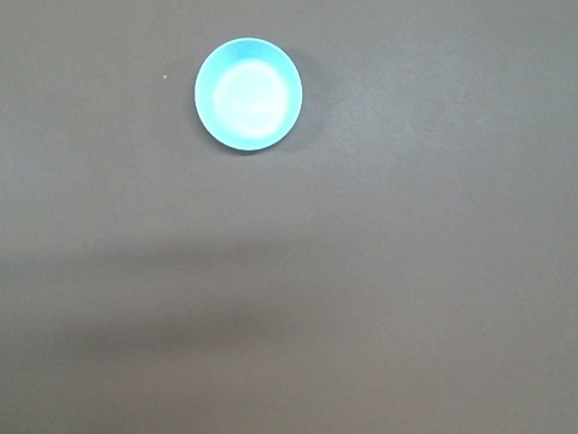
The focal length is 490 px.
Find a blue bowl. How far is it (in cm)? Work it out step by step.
Position in the image: (247, 95)
Edge pixels: (209, 55), (287, 133)
Size in pixels = sqrt((287 - 209)^2 + (133 - 55)^2) = 110 px
Actual size ≈ 12.2 cm
Depth = focal length * actual size / size in pixels = 490 * 12.2 / 110 = 54.3 cm
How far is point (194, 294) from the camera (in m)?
0.628
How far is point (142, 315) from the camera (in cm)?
63.3
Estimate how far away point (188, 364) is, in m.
0.645
